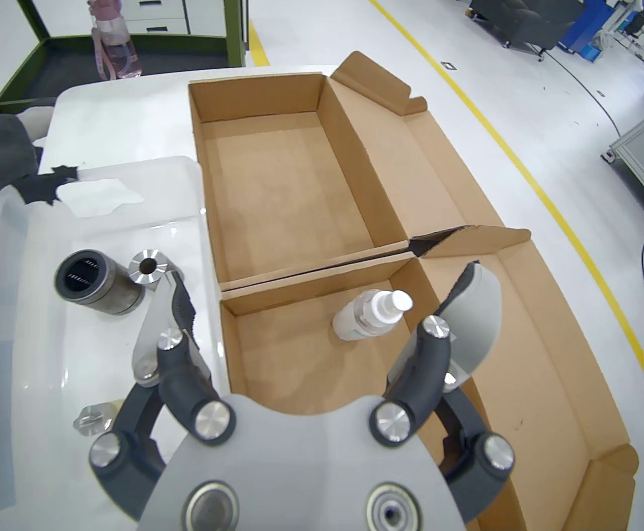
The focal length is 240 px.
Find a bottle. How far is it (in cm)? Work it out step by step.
Position in the image: (372, 313)
Endpoints: (357, 296), (387, 333)
Size in pixels = √((387 − 357)² + (333 − 296)²) = 48 px
Actual size ≈ 3.9 cm
Depth = focal length × actual size / size in pixels = 240 × 3.9 / 48 = 19.5 cm
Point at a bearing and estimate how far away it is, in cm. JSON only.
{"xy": [96, 284], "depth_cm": 21.2}
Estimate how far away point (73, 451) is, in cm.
21.3
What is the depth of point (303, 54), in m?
1.584
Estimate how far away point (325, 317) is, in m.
0.293
